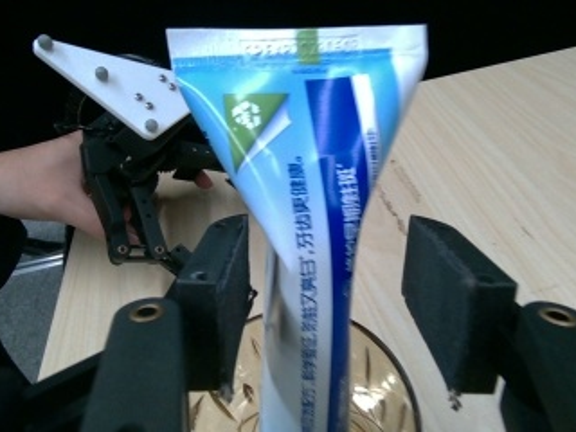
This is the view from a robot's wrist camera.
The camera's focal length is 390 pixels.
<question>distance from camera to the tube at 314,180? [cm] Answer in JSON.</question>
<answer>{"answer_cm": 8.6}</answer>
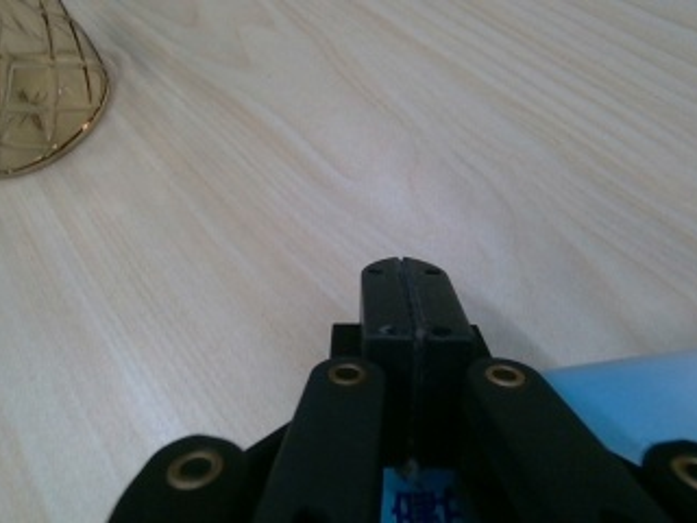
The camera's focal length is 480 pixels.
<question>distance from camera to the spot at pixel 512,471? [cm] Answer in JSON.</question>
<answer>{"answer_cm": 5.5}</answer>
